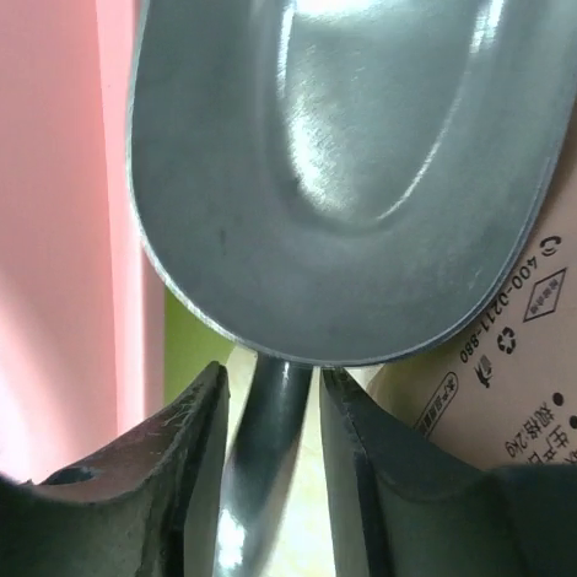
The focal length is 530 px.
<question>Quick one: fingertip distance to the slim dark handle in cm?</question>
<answer>approx. 2.8 centimeters</answer>
<question>L/R offset to the metal scoop from the tips in cm?</question>
<answer>right: 1.6 centimeters</answer>
<question>What is the projected distance from the fingertips to the metal scoop along the approach direction in cm?</question>
<answer>approx. 1.9 centimeters</answer>
